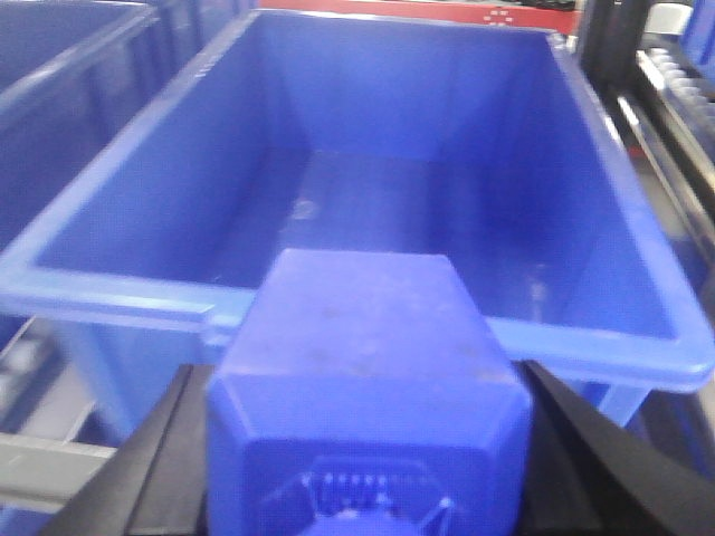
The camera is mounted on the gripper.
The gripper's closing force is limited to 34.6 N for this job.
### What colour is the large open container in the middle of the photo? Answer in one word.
Blue.

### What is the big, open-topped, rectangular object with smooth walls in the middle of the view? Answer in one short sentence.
It is an empty plastic bin.

### How far is the deep bin at pixel <626, 279> from where the picture was taken? (in centimetres) Reply in plain English.
32.2 cm.

### Straight-line distance, the point at <697, 318> to the deep bin at pixel <626, 279>? (in centimetres) Reply in plain English.
6.2 cm

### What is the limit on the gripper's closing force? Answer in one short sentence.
The closing force is limited to 34.6 N.

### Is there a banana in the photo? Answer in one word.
No.

